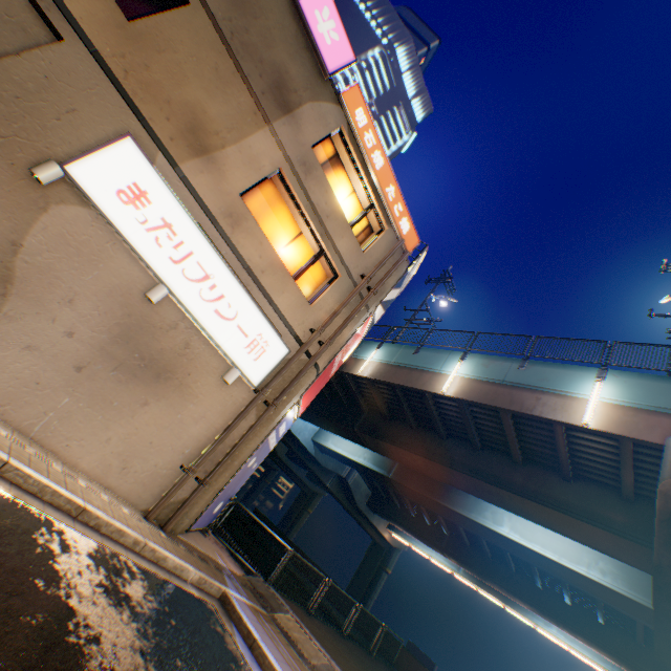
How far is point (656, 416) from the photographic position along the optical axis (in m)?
9.84

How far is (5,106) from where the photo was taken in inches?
229

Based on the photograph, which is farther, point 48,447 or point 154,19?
point 154,19

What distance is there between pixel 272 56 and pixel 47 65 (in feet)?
17.2

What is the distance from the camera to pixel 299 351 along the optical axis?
9922 millimetres

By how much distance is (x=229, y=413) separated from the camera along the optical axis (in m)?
8.96

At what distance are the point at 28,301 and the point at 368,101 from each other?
5614 centimetres

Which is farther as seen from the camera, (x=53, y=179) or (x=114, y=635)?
(x=53, y=179)

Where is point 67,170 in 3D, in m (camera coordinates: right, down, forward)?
(-4.98, -3.07, 6.23)

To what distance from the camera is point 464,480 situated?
15359 millimetres

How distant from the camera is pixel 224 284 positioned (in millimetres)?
8383

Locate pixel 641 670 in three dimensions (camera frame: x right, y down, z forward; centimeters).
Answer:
(1712, 1877, 1880)

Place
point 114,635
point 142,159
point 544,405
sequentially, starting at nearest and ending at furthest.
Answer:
point 114,635
point 142,159
point 544,405

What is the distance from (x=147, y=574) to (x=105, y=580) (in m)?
1.35

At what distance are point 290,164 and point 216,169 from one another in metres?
2.31

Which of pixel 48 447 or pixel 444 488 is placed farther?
pixel 444 488

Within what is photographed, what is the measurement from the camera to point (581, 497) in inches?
478

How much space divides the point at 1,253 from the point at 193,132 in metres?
4.60

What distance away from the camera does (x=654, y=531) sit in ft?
29.3

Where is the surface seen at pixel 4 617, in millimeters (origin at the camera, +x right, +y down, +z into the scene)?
(-2914, 2479, 2955)

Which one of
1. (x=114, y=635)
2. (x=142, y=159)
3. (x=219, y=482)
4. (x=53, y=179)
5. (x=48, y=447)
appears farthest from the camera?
(x=219, y=482)

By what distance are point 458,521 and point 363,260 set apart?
1730cm

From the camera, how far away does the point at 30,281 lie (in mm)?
6188
